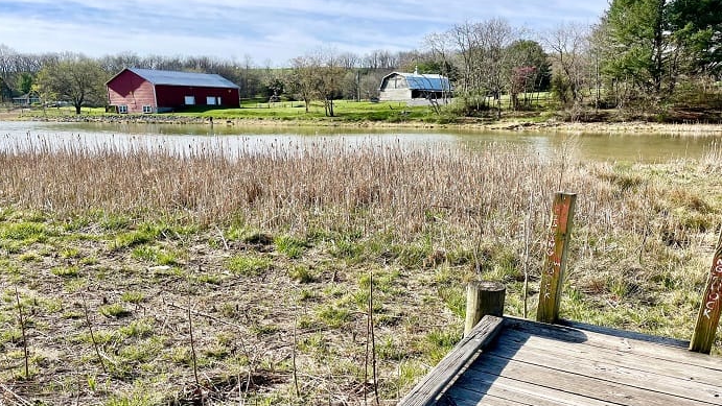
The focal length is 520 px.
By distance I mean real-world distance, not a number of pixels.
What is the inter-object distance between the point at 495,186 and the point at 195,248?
4.92 metres

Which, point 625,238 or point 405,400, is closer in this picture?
point 405,400

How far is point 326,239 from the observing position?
7.24 m

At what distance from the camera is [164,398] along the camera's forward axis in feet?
11.4

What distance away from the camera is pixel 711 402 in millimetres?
2616

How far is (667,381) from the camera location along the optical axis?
2.82 metres

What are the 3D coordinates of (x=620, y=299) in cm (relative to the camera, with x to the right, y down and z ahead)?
(261, 97, 518)

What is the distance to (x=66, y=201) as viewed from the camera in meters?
9.04

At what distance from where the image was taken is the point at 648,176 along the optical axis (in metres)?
12.3

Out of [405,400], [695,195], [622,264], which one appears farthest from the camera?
[695,195]

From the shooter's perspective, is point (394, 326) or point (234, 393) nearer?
point (234, 393)

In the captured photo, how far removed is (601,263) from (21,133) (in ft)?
99.0

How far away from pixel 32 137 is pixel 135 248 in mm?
20025

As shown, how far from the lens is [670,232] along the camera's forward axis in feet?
23.5

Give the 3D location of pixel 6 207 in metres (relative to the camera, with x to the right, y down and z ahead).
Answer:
(-6.19, 0.07, 9.26)

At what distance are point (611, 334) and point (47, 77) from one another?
222 ft

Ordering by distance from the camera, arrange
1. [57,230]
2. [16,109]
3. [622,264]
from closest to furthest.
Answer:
[622,264]
[57,230]
[16,109]

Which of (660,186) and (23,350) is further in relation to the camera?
(660,186)

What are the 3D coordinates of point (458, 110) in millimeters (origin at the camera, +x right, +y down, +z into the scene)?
(7793, -7444, 41665)

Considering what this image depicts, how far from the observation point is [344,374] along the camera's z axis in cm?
382

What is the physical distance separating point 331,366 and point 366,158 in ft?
23.5

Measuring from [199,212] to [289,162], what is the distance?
2.74 metres

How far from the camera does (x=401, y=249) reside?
665 cm
